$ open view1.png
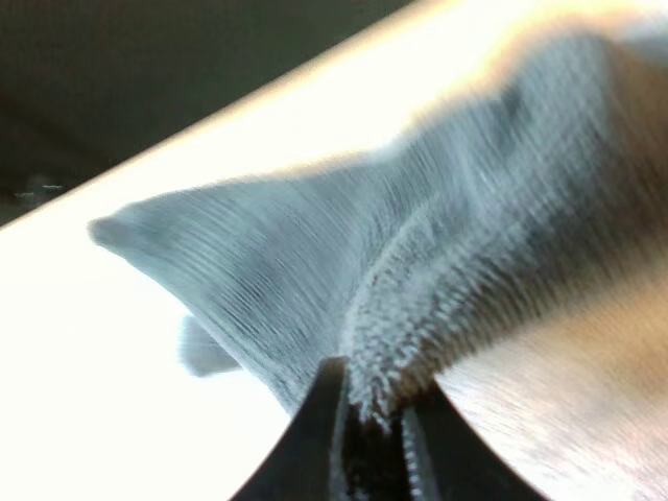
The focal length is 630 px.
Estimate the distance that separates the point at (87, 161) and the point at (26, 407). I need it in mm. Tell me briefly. Somewhere around 127 millimeters.
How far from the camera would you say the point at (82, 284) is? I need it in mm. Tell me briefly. Estimated at 306 millimeters.
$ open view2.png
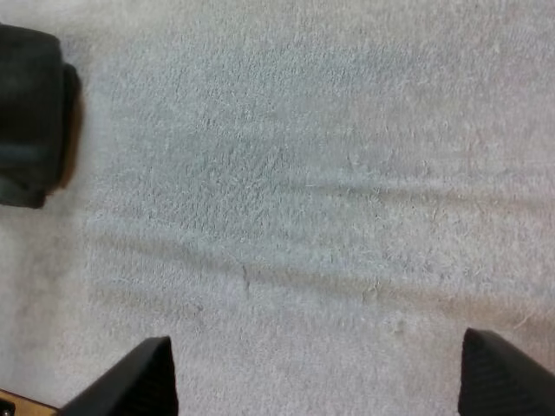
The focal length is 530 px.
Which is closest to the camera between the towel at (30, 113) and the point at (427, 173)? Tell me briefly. Looks like the point at (427, 173).
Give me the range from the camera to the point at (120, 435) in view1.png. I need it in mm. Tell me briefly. The depth is 274 millimeters.
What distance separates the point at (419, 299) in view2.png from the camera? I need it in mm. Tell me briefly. Estimated at 350 millimeters.
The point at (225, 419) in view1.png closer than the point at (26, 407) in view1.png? yes
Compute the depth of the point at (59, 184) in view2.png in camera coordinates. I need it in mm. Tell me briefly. Roughly 523 millimeters from the viewpoint.
